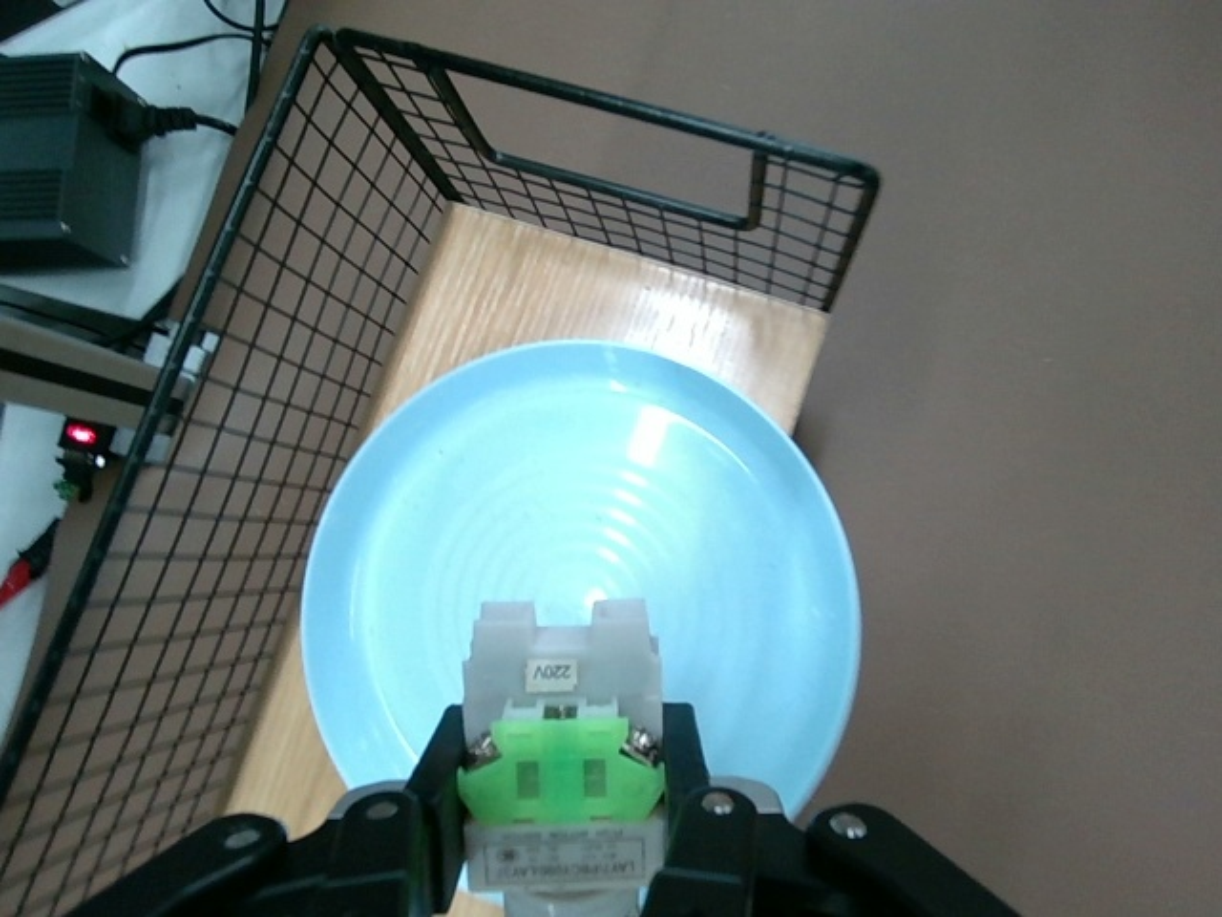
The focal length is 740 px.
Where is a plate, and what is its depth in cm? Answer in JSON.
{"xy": [562, 476], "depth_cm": 26.8}
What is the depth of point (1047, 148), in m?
0.42
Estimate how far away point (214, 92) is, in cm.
49.6
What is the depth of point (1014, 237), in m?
0.42
